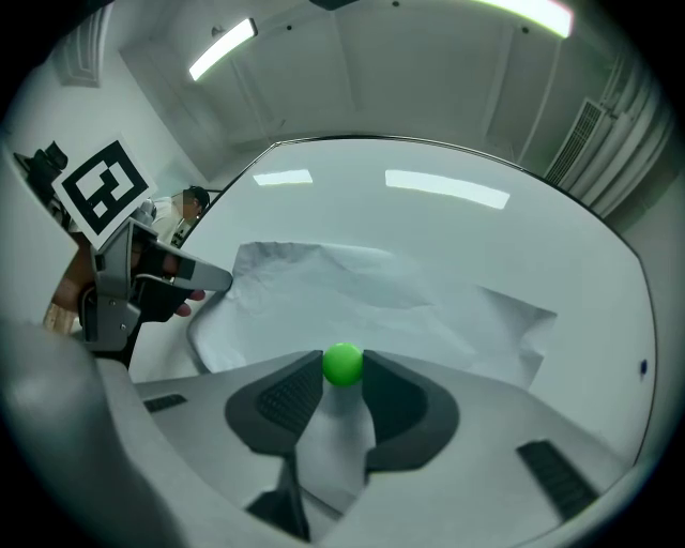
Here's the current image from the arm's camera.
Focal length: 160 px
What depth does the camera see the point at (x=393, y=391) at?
7.1 centimeters, roughly.
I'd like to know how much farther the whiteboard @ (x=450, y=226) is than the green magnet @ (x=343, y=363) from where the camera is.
Just about 5.4 centimeters.
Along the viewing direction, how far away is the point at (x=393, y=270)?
About 15.0 centimeters.
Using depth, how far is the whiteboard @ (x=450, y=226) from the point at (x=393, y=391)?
~17.2 centimeters
